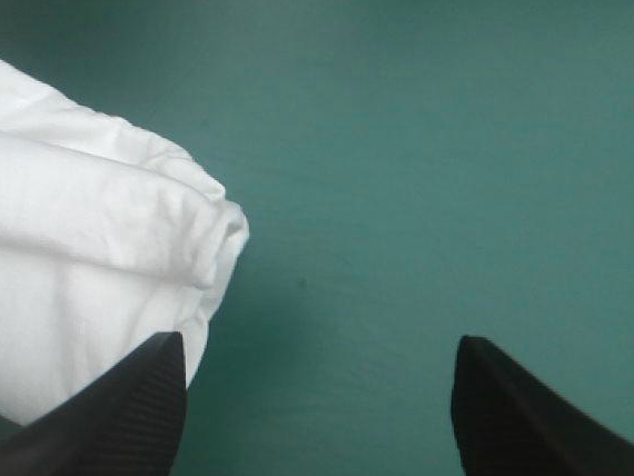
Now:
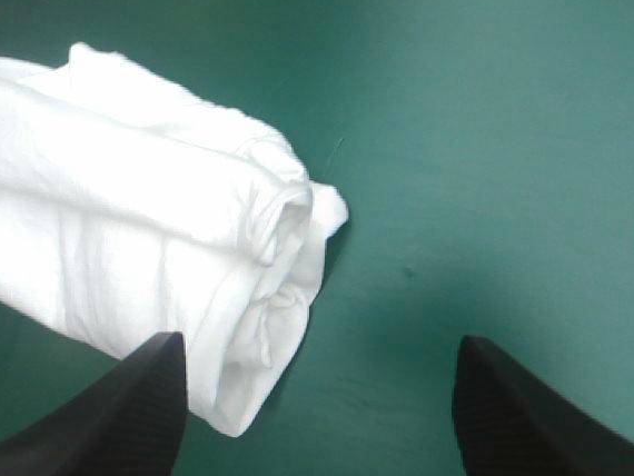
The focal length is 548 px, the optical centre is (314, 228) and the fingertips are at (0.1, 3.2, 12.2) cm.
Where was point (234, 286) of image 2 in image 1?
[157, 313]
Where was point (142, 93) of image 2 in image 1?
[6, 94]
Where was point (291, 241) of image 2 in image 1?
[218, 261]
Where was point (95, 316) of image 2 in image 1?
out of view
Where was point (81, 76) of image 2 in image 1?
out of view
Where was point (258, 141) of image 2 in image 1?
[169, 157]
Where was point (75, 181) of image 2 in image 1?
out of view
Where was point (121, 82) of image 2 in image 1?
out of view
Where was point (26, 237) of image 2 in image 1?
out of view
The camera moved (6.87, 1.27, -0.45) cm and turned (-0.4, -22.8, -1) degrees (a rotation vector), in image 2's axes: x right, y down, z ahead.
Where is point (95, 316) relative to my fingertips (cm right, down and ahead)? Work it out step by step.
Match in image 1: out of view, so can't triangulate
Estimated depth ≈ 26.5 cm
Right of the camera = (x − centre x) × depth ÷ focal length = (95 − 314) × 26.5 ÷ 548 = -10.6 cm
Down from the camera = (y − centre y) × depth ÷ focal length = (316 − 228) × 26.5 ÷ 548 = 4.3 cm
Offset = (right, down, depth) − fingertips = (-10.6, 4.3, 26.5) − (0.1, 3.2, 12.2) = (-10.7, 1.1, 14.3) cm
Between the fingers? no
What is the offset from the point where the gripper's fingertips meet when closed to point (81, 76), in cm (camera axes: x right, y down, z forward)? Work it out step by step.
Match in image 1: out of view, so can't triangulate
Estimated depth ≈ 28.3 cm
Right of the camera = (x − centre x) × depth ÷ focal length = (81 − 314) × 28.3 ÷ 548 = -12.0 cm
Down from the camera = (y − centre y) × depth ÷ focal length = (76 − 228) × 28.3 ÷ 548 = -7.8 cm
Offset = (right, down, depth) − fingertips = (-12.0, -7.8, 28.3) − (0.1, 3.2, 12.2) = (-12.1, -11.0, 16.1) cm
Between the fingers? no
